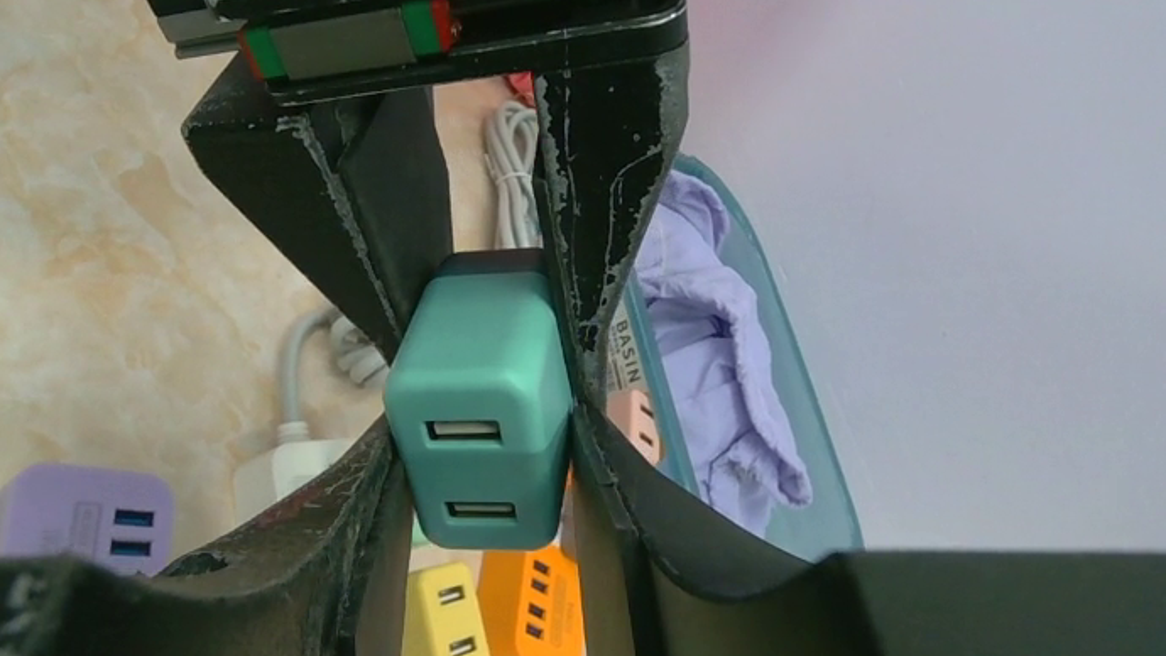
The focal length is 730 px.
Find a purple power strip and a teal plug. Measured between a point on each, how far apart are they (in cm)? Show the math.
Purple power strip: pixel (90, 511), depth: about 22.5 cm
Teal plug: pixel (477, 384), depth: about 11.3 cm
Difference across the image: about 13.7 cm
Depth difference = 22.5 - 11.3 = 11.2 cm
Straight-line distance = sqrt(difference across the image^2 + depth difference^2) = sqrt(13.7^2 + 11.2^2) = 17.7 cm
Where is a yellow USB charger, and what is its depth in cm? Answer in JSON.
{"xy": [443, 638], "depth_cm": 25.0}
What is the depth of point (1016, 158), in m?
0.53
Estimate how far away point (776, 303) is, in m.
0.63
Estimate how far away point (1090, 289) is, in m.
0.50
